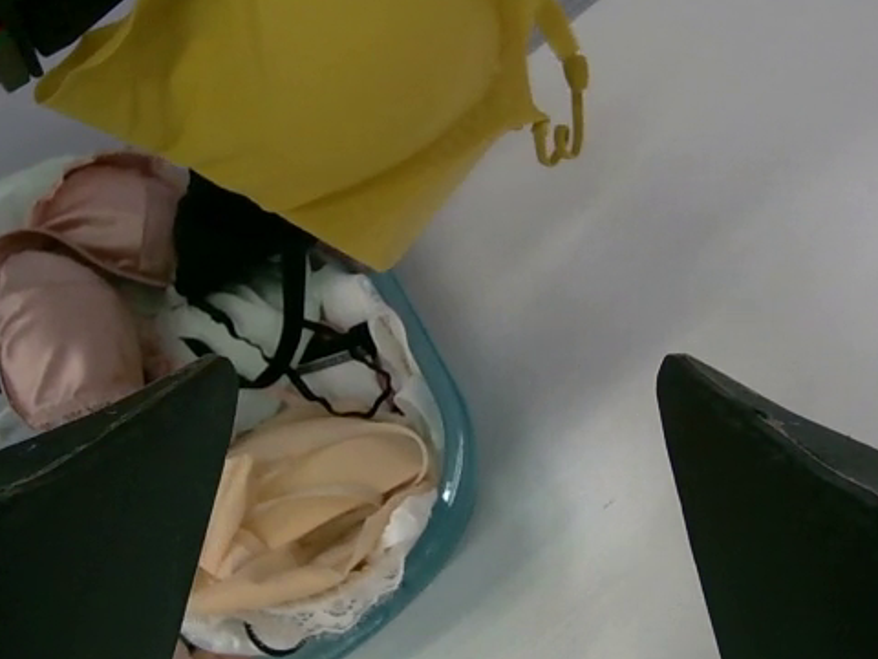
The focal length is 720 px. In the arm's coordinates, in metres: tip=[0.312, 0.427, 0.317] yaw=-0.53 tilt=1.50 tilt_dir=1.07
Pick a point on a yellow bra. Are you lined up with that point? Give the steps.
Yellow bra: at (319, 50)
Where the gripper would land if lowered vertically: (663, 617)
Offset right in the image ~ -0.036 m
Offset up in the image ~ 0.107 m
Image right, in the arm's axes = (cos(yaw), sin(yaw)) = (cos(-0.53), sin(-0.53)) = (0.863, -0.506)
Image up, in the arm's axes = (-sin(yaw), cos(yaw)) = (0.506, 0.863)
Move = offset right * image right + offset up * image up = -0.036 * (0.863, -0.506) + 0.107 * (0.506, 0.863) = (0.023, 0.111) m
New position = tip + move = (0.312, 0.427) + (0.023, 0.111) = (0.335, 0.538) m
Distance to move = sqrt(0.023**2 + 0.111**2) = 0.113 m
Lined up (within 0.02 m)? 0.113 >= 0.02, so no
